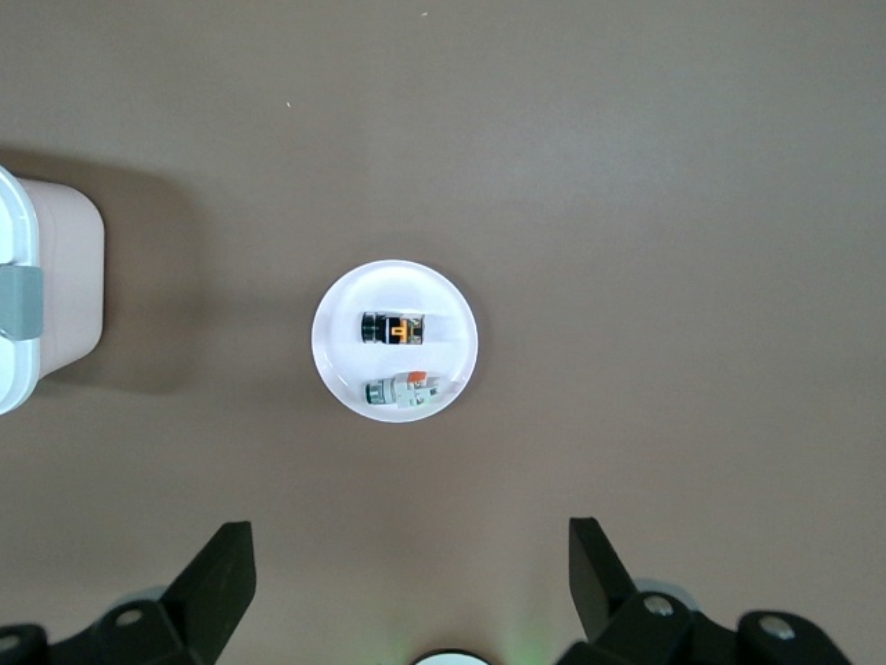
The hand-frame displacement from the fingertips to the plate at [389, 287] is 47 millimetres to the left, 62 millimetres up and 438 millimetres forward.
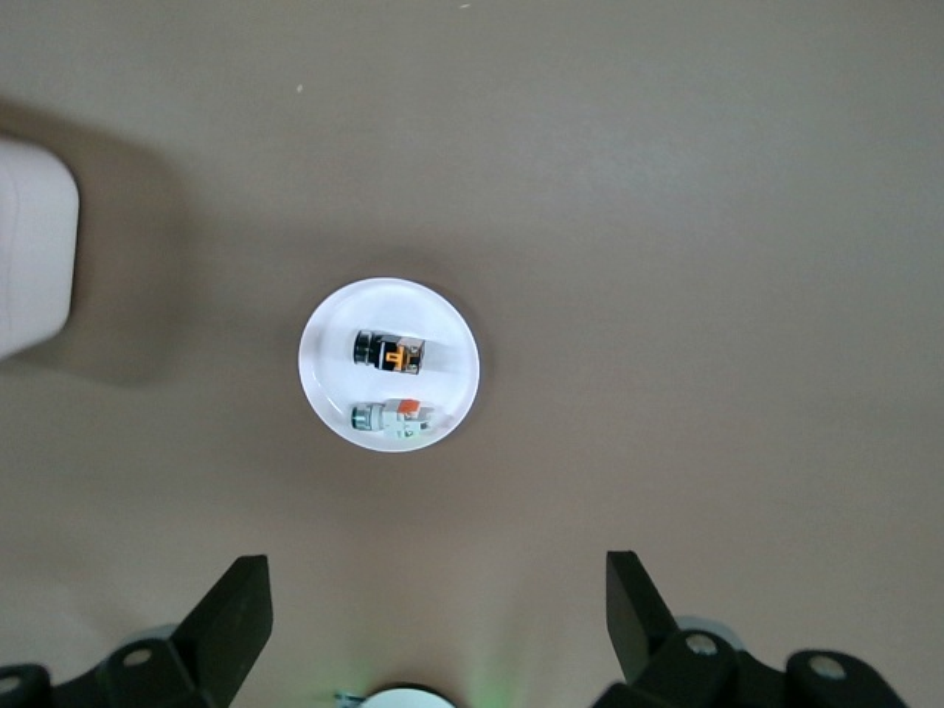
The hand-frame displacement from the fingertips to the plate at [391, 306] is 69 millimetres to the left, 62 millimetres up and 418 millimetres forward.
